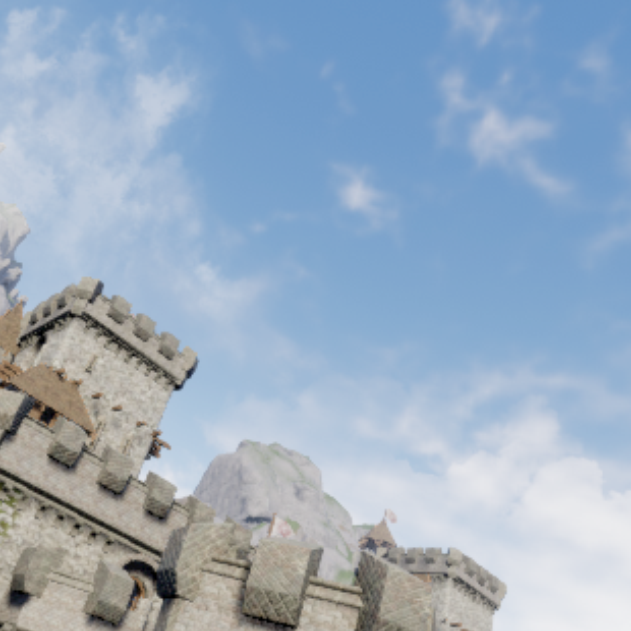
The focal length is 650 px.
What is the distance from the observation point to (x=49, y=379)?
139 ft

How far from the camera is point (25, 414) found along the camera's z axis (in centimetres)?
2923

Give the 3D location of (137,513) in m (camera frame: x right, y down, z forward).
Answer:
(-9.35, 10.54, 32.26)

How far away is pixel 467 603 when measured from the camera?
74169mm

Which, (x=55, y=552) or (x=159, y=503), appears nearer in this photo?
(x=55, y=552)

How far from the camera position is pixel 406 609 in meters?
14.8

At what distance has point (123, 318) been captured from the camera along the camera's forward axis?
4852cm

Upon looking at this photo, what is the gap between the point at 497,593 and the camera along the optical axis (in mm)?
78538

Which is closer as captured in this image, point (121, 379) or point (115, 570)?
point (115, 570)

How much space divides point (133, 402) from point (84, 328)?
263 inches

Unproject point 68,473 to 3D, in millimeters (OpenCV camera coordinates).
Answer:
(-12149, 7887, 30028)

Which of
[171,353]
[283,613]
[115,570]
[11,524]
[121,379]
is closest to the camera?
[283,613]

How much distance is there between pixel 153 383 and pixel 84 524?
2043 centimetres

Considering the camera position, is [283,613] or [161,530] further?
[161,530]

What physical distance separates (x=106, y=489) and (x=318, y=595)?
19450 mm

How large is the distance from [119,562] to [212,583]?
1772 centimetres

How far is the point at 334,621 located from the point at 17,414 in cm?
1985

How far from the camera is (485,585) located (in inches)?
3031

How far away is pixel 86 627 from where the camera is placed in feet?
81.4

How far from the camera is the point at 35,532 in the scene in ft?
93.2

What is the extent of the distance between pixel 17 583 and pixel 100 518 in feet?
18.8

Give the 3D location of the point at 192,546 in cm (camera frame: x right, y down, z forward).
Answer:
(-324, 611, 1620)

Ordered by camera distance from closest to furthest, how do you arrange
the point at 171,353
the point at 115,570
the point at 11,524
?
the point at 115,570 < the point at 11,524 < the point at 171,353
